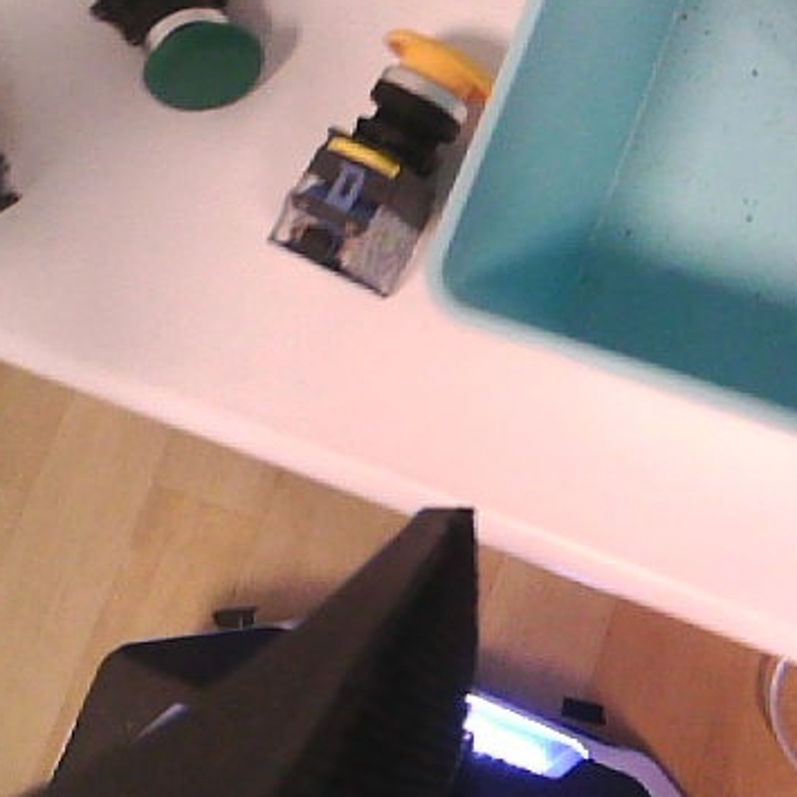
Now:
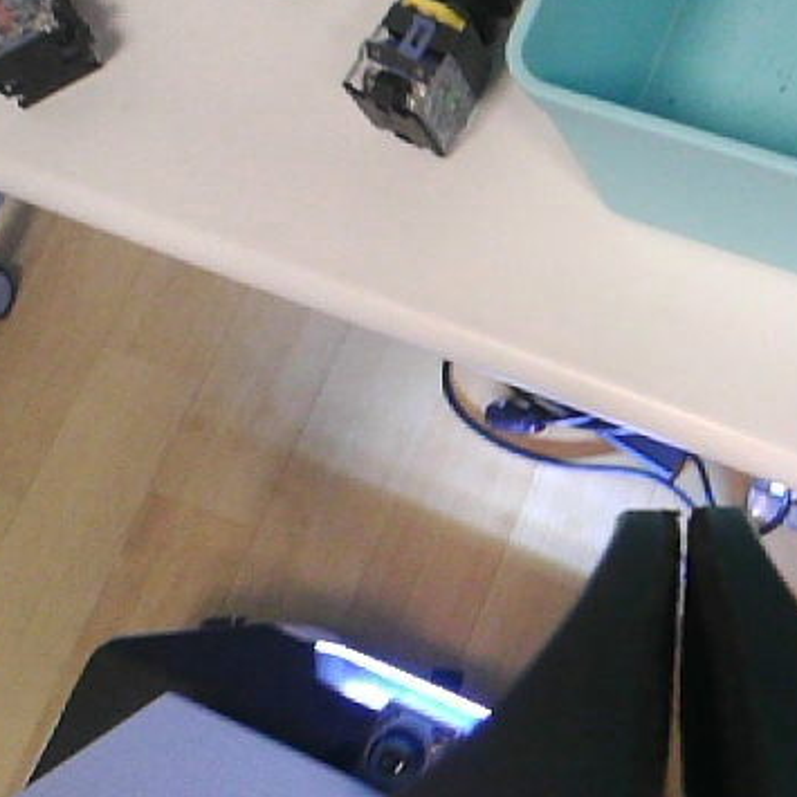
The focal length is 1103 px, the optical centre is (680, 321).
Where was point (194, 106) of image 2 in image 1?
[119, 243]
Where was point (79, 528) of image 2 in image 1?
[86, 522]
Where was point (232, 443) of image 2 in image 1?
hidden
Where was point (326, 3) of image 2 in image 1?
[253, 119]
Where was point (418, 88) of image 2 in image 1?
[350, 243]
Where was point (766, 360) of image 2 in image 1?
[733, 523]
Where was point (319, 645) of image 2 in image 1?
hidden
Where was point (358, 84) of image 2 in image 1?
[285, 236]
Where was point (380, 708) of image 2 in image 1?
hidden
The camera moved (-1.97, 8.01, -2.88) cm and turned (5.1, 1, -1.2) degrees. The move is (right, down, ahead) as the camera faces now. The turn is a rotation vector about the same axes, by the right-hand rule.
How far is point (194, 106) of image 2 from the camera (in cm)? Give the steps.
Match in image 1: (119, 243)
Lens distortion: small
Without the rotation = (119, 243) rotated by (-5.1, -1, 1.2) degrees = (97, 329)
Parallax in y = 329 - 106 = 223 px
Pixels from centre = 329 - 321 = 8 px
Depth = (focal length * move down - pixels from centre * move ahead) / parallax = (1103 * 8.01 - 8 * (-2.88)) / 223 = (8835.03 - (-23.04)) / 223 = 8858.07 / 223 = 39.7 cm
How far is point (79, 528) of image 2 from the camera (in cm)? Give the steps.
Match in image 1: (86, 522)
Lens distortion: small
Without the rotation = (86, 522) rotated by (-5.1, -1, 1.2) degrees = (43, 615)
Parallax in y = 615 - 528 = 87 px
Pixels from centre = 615 - 321 = 294 px
Depth = (focal length * move down - pixels from centre * move ahead) / parallax = (1103 * 8.01 - 294 * (-2.88)) / 87 = (8835.03 - (-846.72)) / 87 = 9681.75 / 87 = 111.3 cm
